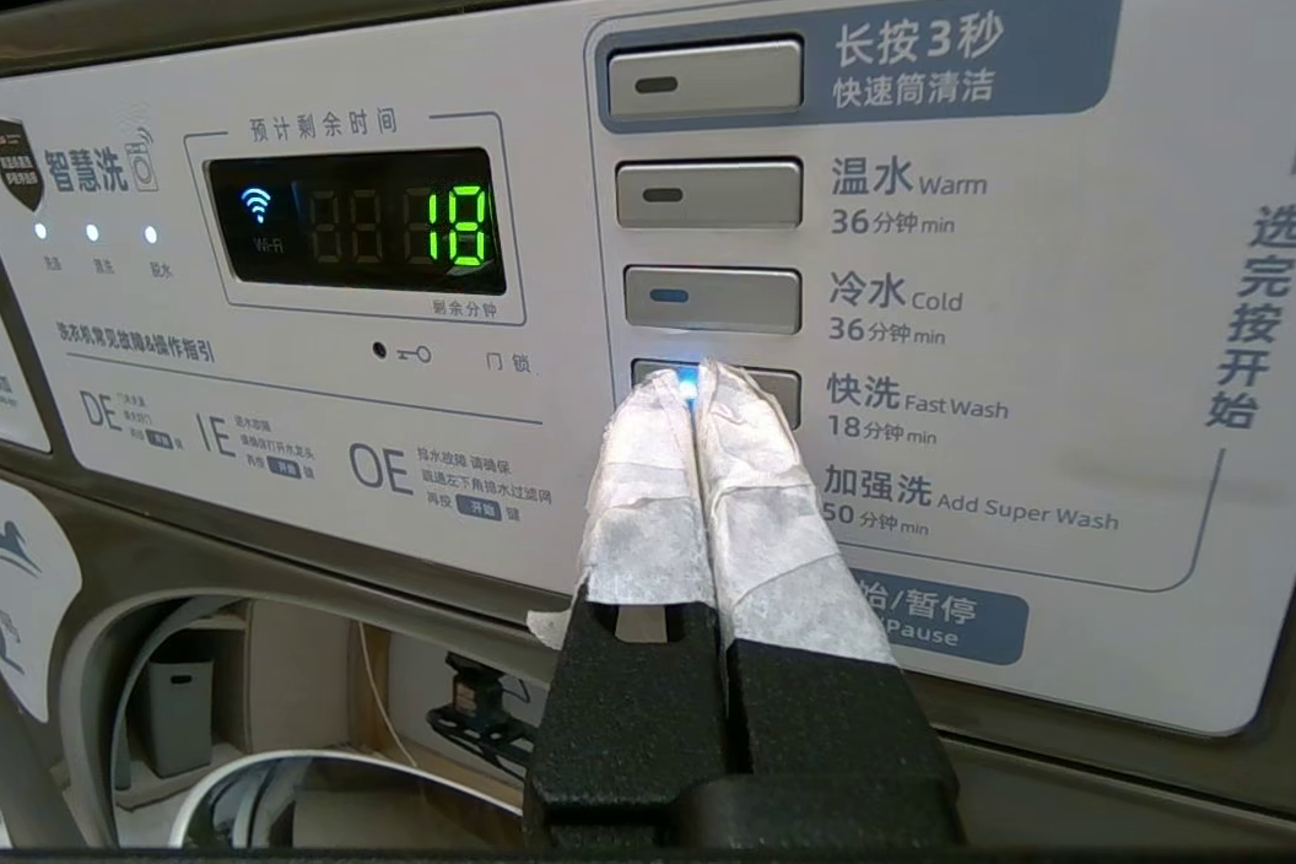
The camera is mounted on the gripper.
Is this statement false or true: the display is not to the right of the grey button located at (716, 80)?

True

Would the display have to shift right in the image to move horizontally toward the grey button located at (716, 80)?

Yes

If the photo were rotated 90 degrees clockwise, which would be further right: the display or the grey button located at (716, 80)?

The grey button

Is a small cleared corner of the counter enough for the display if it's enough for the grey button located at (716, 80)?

No

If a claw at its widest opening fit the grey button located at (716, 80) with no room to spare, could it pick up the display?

No

